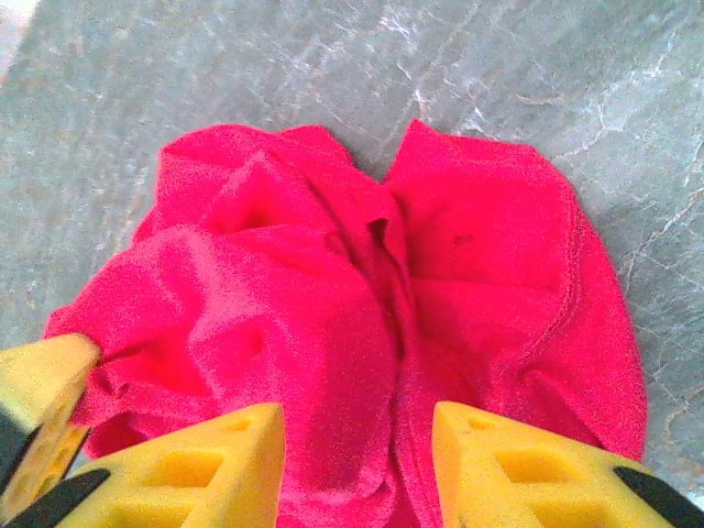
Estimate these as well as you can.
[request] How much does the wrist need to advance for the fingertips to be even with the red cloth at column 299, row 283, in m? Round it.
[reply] About 0.06 meters.
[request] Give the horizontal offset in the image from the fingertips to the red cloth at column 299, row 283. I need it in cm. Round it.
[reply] Best guess: 2 centimeters to the left.
